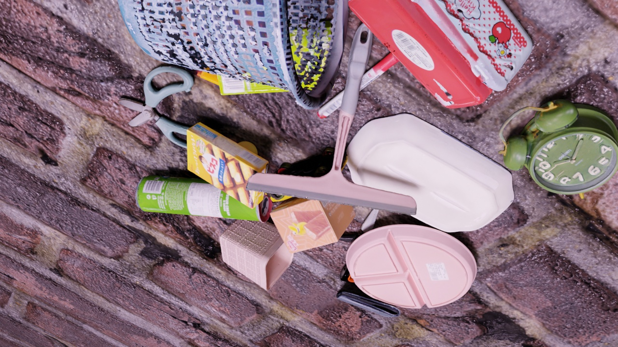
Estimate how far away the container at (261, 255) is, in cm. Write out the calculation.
Endpoints: (227, 229), (286, 269)
Real size: about 13.2 cm
Apparent size = sqrt((286 - 227)^2 + (269 - 229)^2) = 71 px
Focal length: about 440 px
Depth = focal length * real size / apparent size = 440 * 13.2 / 71 = 81.8 cm
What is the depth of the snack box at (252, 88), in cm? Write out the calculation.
Endpoints: (219, 87), (313, 87)
Real size: about 12.4 cm
Apparent size = 313 - 219 = 94 px
Depth = focal length * real size / apparent size = 440 * 12.4 / 94 = 58.0 cm
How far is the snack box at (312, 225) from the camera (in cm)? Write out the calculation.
Endpoints: (276, 228), (354, 209)
Real size: about 13.0 cm
Apparent size = sqrt((354 - 276)^2 + (228 - 209)^2) = 80 px
Depth = focal length * real size / apparent size = 440 * 13.0 / 80 = 71.5 cm
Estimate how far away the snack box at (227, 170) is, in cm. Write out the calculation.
Endpoints: (187, 146), (265, 194)
Real size: about 14.5 cm
Apparent size = sqrt((265 - 187)^2 + (194 - 146)^2) = 92 px
Depth = focal length * real size / apparent size = 440 * 14.5 / 92 = 69.3 cm
